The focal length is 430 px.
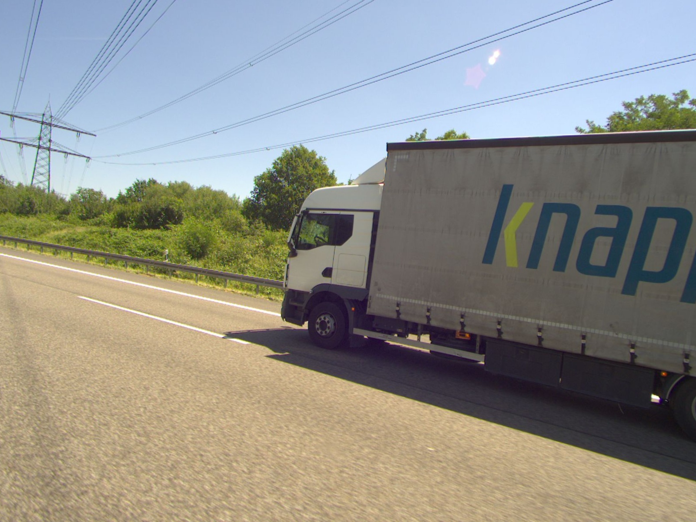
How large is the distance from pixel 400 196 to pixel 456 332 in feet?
8.19

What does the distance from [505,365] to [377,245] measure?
9.60 ft

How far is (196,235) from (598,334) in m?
24.2

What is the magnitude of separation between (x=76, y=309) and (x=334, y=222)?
5844 millimetres

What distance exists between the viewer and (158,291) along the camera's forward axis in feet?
50.0

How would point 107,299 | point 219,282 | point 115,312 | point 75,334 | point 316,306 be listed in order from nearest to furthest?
point 75,334 → point 316,306 → point 115,312 → point 107,299 → point 219,282

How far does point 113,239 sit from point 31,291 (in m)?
23.3

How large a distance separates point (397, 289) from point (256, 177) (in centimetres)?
5518

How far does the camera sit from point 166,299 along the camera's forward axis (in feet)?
43.0

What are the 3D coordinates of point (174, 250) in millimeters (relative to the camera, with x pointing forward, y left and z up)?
(28689, 11333, 672)

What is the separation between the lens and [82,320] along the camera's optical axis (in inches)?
315

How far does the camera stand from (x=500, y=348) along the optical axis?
6.68 m

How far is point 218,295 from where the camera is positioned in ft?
53.9

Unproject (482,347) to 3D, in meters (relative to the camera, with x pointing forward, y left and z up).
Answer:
(8.12, -2.60, -1.60)

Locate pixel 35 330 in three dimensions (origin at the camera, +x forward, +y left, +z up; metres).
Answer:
(6.88, 4.86, -1.05)

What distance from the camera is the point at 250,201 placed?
2356 inches

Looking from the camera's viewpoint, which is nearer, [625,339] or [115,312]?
[625,339]

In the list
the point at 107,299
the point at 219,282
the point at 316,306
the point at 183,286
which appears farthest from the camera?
the point at 219,282

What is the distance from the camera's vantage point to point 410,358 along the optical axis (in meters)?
8.32

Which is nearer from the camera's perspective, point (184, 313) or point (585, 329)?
point (585, 329)

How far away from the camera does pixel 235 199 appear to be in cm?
7431

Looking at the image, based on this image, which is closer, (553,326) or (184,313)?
(553,326)

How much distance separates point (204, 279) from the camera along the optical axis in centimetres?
2273
